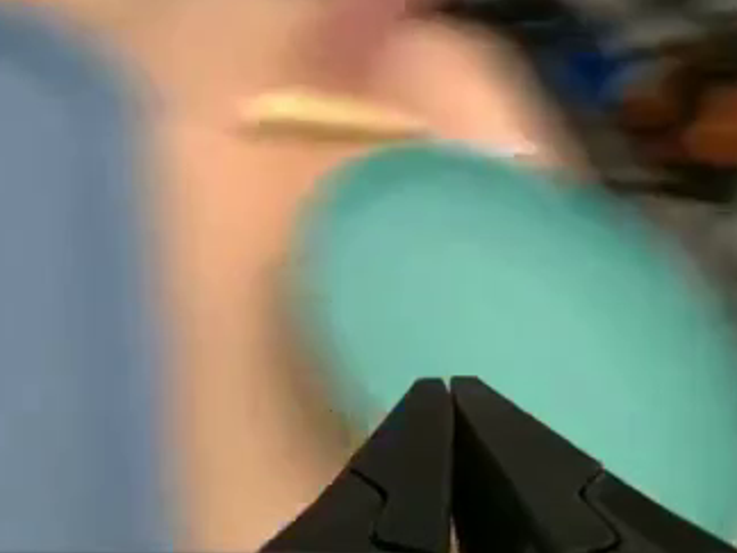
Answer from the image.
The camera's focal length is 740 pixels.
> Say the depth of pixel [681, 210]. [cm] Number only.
254.3
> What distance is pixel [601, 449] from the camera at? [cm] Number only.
35.4
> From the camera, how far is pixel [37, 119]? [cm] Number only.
35.4
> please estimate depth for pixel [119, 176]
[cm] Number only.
31.9
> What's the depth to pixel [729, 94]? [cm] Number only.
239.9
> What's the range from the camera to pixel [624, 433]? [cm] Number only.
36.9
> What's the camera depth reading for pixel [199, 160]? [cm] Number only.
38.4
